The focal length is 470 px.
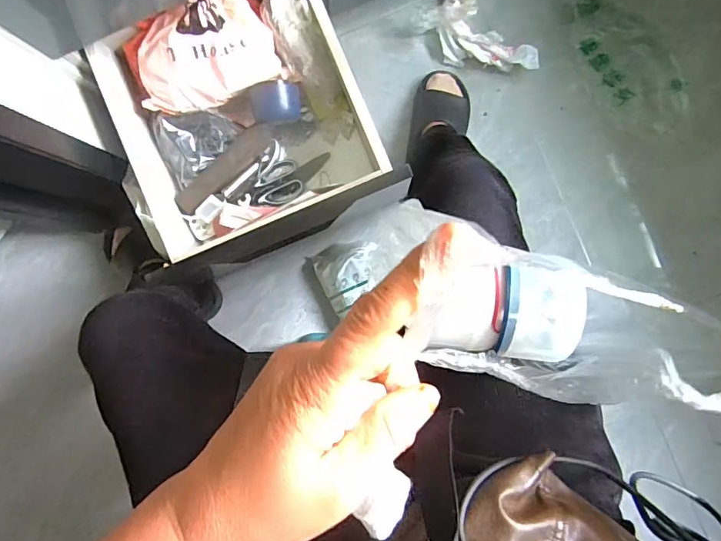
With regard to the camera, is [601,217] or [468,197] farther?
[601,217]

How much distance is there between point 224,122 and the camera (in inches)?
33.27

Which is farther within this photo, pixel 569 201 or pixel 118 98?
pixel 569 201

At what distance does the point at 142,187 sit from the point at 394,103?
1.793ft

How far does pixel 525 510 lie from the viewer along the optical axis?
294 millimetres

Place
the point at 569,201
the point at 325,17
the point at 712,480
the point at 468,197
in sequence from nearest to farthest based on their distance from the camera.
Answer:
the point at 712,480 < the point at 468,197 < the point at 325,17 < the point at 569,201

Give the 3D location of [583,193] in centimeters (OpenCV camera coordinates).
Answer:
(47.6, -16.4, 100.2)

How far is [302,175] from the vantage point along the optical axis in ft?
2.846

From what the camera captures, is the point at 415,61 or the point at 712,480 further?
the point at 415,61

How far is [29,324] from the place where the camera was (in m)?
1.035

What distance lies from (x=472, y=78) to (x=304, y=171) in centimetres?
42.0

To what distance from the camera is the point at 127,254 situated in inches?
37.15

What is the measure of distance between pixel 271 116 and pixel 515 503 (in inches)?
27.41

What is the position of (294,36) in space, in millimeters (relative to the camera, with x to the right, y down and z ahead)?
(-111, -394, 793)

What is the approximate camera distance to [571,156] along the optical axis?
1.002 meters

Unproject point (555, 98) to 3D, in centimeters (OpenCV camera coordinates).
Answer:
(41.5, -36.6, 100.2)

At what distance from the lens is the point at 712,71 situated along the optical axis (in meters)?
1.044

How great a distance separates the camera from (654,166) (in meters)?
1.040

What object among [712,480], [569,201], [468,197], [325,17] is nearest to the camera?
[712,480]

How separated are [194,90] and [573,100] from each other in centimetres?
76.3

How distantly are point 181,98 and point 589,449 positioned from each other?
2.545 ft

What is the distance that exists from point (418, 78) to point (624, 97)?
425mm

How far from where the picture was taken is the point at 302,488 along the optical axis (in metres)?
0.189
